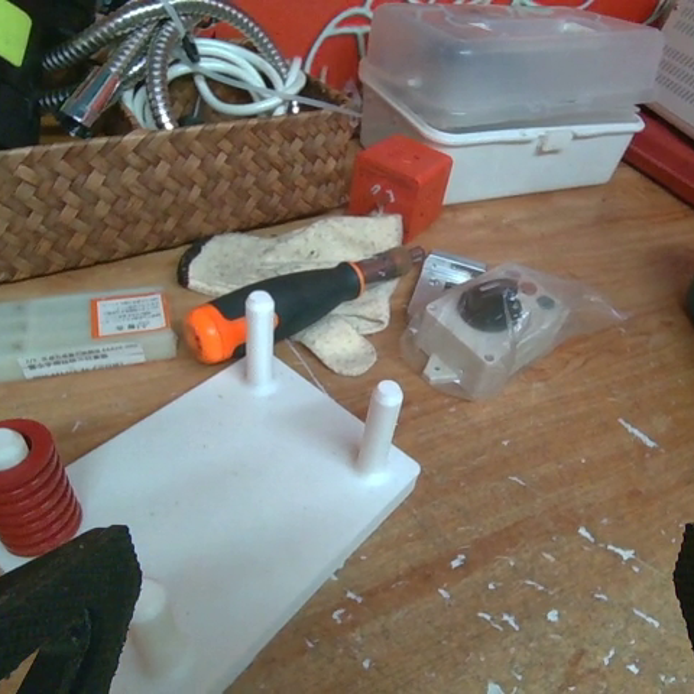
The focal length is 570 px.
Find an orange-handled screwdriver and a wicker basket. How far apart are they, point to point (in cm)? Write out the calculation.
Orange-handled screwdriver: at (307, 295), depth: about 34.0 cm
Wicker basket: at (78, 203), depth: about 33.7 cm
Offset in the image plane: about 14.9 cm
Depth offset = 34.0 - 33.7 = 0.3 cm
Total distance = sqrt(offset in the image plane^2 + depth offset^2) = sqrt(14.9^2 + 0.3^2) = 14.9 cm
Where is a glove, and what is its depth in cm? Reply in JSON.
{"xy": [229, 260], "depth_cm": 39.2}
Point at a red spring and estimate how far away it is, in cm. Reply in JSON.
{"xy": [31, 505], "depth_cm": 20.4}
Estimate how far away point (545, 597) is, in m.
0.265
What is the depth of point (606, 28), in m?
0.512
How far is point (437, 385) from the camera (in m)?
0.349
